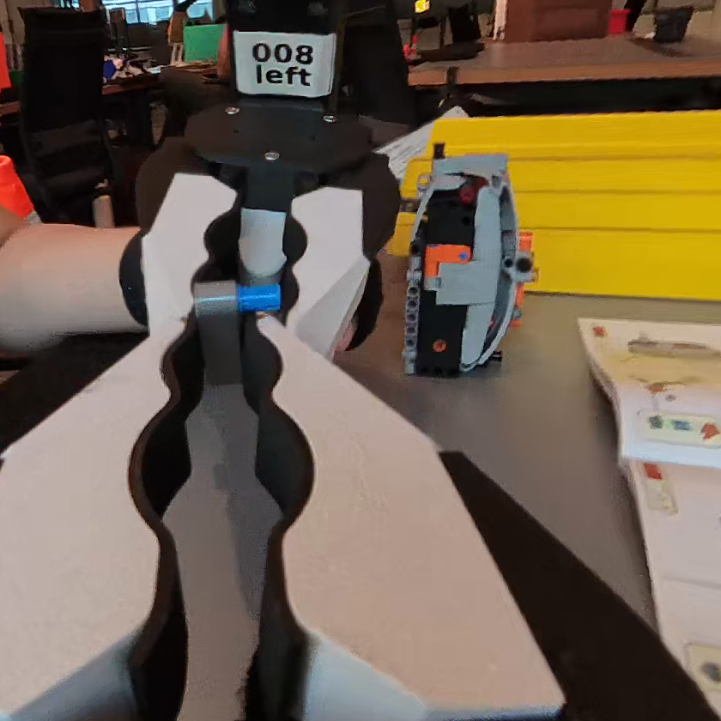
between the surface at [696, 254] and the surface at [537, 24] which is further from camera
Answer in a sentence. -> The farther one is the surface at [537, 24].
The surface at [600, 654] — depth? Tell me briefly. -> Approximately 7.4 centimetres.
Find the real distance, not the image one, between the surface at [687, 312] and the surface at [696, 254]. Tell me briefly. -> Approximately 4.0 centimetres.
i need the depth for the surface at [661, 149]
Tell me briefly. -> 68.6 centimetres, roughly.
